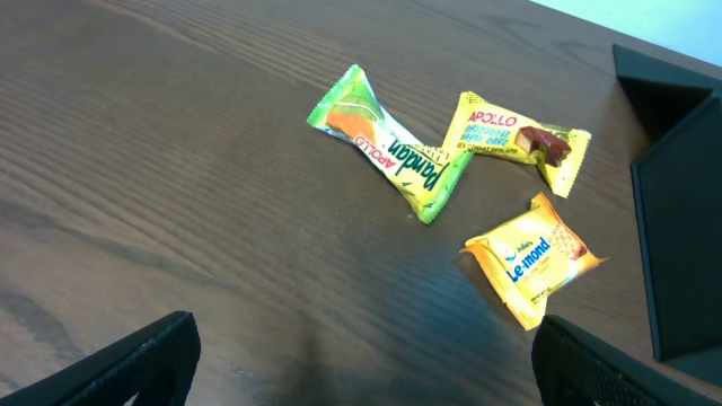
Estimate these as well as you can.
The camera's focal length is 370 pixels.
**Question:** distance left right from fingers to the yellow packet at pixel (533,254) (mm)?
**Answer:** 101 mm to the right

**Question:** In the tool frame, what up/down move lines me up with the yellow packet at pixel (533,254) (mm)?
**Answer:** 51 mm down

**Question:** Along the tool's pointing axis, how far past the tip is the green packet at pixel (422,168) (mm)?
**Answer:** approx. 155 mm

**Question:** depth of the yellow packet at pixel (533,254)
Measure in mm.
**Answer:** approx. 219 mm

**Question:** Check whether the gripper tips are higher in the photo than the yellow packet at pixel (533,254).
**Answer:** no

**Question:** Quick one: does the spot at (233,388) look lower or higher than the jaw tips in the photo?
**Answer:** lower

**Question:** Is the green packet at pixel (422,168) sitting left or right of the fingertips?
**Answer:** right

